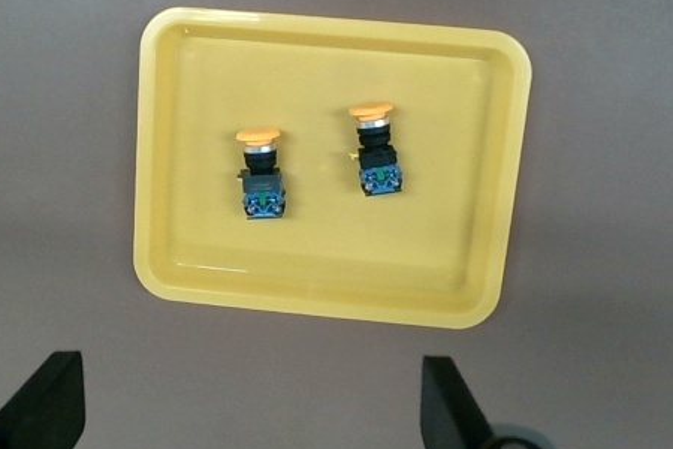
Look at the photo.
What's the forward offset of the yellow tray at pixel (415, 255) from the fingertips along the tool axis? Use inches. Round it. 15 in
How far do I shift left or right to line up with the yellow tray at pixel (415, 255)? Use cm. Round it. right 13 cm
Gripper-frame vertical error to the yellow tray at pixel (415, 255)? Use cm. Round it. down 7 cm
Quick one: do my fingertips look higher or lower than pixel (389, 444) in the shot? higher
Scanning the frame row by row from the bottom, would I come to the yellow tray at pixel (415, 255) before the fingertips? no
